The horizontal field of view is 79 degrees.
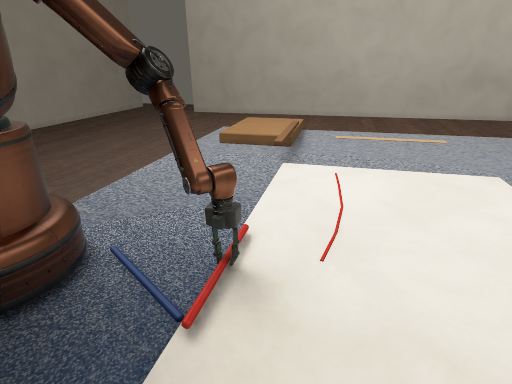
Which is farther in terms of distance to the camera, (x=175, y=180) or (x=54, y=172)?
(x=54, y=172)

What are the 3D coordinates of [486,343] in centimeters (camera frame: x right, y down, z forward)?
(52.2, 34.3, 70.1)

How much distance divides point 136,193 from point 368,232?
3.774 ft

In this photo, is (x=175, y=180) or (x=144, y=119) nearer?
(x=175, y=180)

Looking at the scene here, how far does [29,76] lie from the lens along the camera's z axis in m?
3.283

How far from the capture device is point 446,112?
3.692 m

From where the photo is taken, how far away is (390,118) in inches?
149.51

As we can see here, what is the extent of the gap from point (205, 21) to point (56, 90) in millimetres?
2005

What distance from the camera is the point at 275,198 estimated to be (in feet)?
4.837

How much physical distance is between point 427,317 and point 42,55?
4.231 m

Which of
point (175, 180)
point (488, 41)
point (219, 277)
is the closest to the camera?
point (219, 277)

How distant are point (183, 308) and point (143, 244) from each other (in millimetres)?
397

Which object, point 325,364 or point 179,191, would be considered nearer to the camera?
point 325,364

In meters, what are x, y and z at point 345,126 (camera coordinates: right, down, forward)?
(0.965, -0.707, 3.340)

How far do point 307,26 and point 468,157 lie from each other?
8.230 ft

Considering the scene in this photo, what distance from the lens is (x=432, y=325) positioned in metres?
0.751

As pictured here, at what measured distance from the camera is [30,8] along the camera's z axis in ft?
10.594

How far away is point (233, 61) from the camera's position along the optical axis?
4.115 meters

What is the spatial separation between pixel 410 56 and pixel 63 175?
3711 mm

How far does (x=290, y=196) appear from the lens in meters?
1.495

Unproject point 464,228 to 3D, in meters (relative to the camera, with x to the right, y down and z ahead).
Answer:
(0.801, 0.140, 1.189)

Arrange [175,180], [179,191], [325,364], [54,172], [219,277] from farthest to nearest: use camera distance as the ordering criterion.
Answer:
[54,172] > [175,180] > [179,191] > [219,277] > [325,364]

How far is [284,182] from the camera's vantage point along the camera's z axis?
1.673 meters
